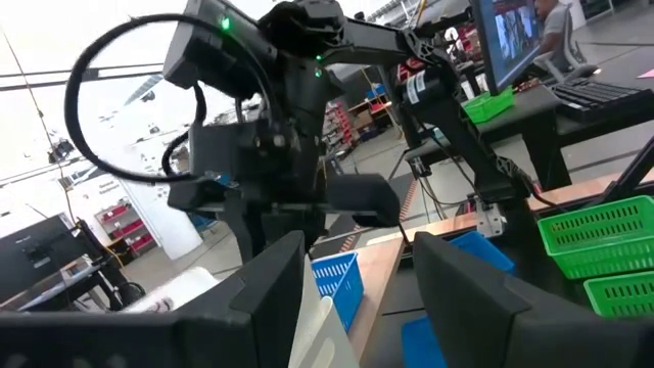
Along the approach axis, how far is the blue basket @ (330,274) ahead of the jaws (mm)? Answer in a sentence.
In the pointing direction, the distance still to close between the jaws and the blue basket @ (330,274) is 323mm.
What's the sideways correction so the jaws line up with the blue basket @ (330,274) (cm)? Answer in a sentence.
For the fingers to line up with the blue basket @ (330,274), the hand should shift 1.0cm left.
